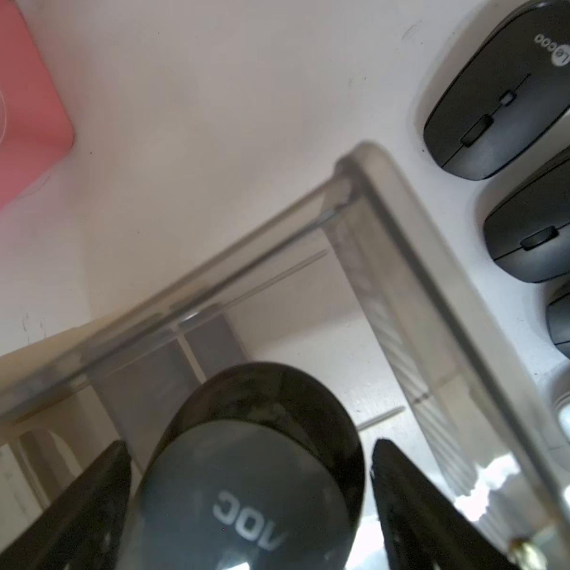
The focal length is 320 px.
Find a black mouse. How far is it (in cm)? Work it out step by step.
Pixel: (530, 70)
Edges: (475, 52), (555, 121)
Span in pixels = sqrt((555 - 475)**2 + (121 - 52)**2) = 106 px
Real span ~ 5.6 cm
Depth = focal length * real span / span in pixels = 320 * 5.6 / 106 = 16.9 cm
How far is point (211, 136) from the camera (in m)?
0.26
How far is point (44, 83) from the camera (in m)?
0.28
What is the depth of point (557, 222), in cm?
18.1
